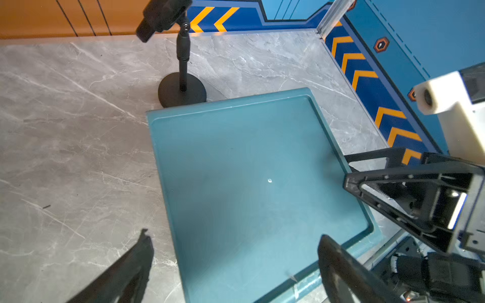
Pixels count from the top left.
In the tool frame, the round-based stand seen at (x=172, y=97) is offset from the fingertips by six inches left, zero inches up and fourteen inches forward.
